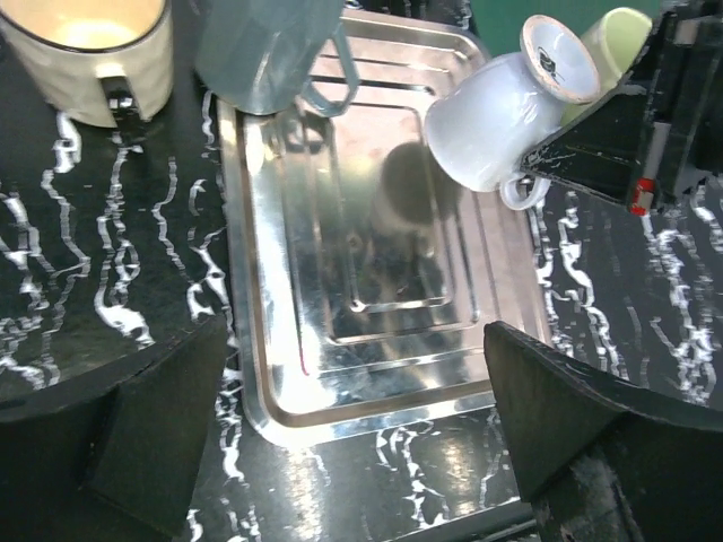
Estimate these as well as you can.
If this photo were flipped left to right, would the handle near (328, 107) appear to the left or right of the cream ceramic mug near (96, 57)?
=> left
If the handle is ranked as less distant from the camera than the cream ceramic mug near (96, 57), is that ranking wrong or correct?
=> wrong
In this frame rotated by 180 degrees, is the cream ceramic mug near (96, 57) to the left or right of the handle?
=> right
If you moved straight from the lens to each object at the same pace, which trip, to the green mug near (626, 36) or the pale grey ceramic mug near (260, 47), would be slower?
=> the green mug
